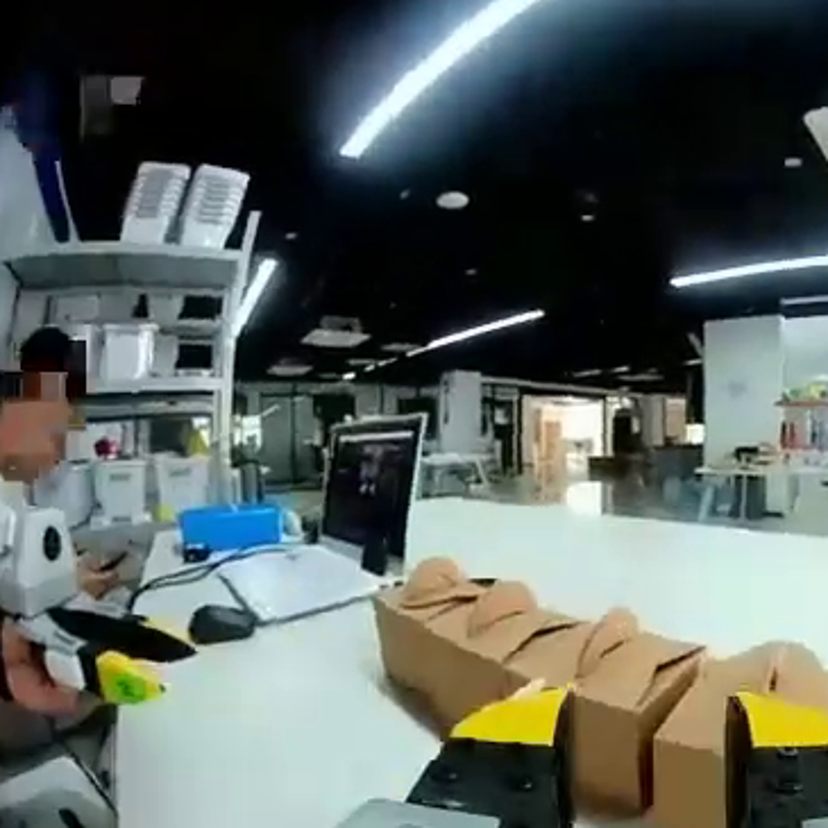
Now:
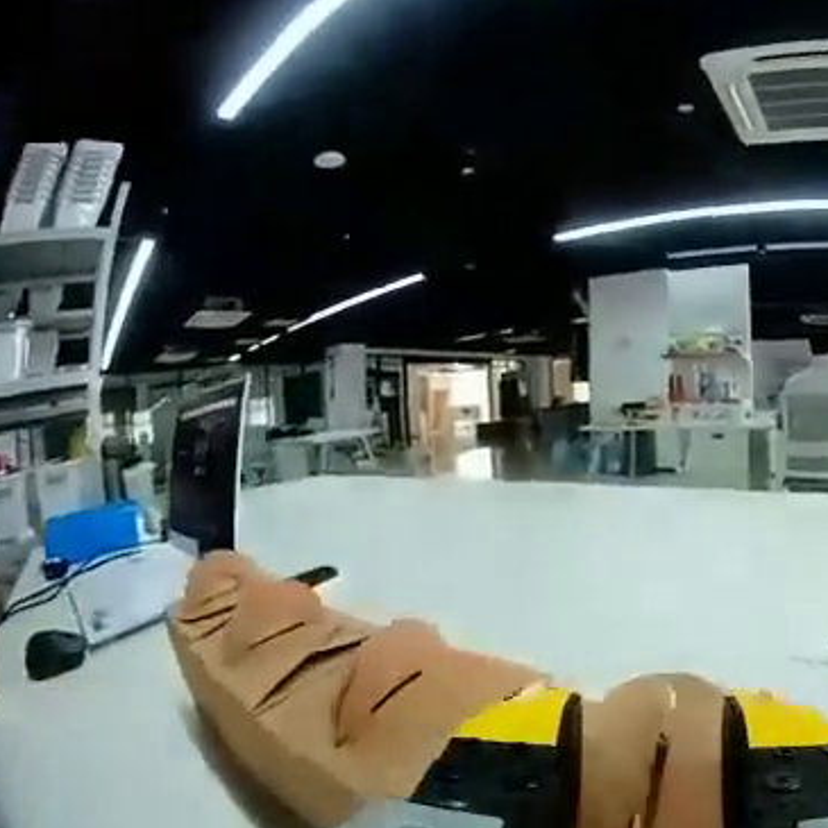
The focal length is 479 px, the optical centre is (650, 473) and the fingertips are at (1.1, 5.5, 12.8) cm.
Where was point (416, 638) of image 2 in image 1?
[624, 618]
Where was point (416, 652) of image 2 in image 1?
[623, 627]
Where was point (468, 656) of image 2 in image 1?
[652, 637]
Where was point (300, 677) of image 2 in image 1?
[533, 642]
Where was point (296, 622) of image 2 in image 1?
[516, 610]
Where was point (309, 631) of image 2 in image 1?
[529, 617]
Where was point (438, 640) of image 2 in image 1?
[636, 624]
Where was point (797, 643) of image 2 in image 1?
out of view
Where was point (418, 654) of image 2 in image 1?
[625, 630]
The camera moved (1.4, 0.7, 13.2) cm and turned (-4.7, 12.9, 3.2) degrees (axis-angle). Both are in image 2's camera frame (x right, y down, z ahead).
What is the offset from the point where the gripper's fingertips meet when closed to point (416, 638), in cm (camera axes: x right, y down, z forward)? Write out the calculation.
Match in image 1: (624, 618)
Lens distortion: too large to triangulate
Depth by eye ≈ 16.3 cm
Right of the camera ≈ -9.1 cm
Down from the camera ≈ 6.5 cm
Offset = (right, down, depth) − fingertips = (-9.1, 6.5, 16.3) − (1.1, 5.5, 12.8) = (-10.2, 1.0, 3.5) cm
Between the fingers? no
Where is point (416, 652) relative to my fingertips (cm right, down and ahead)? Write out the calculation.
Match in image 1: (623, 627)
Lens distortion: too large to triangulate
Depth by eye ≈ 16.2 cm
Right of the camera ≈ -9.2 cm
Down from the camera ≈ 7.0 cm
Offset = (right, down, depth) − fingertips = (-9.2, 7.0, 16.2) − (1.1, 5.5, 12.8) = (-10.3, 1.5, 3.4) cm
Between the fingers? no
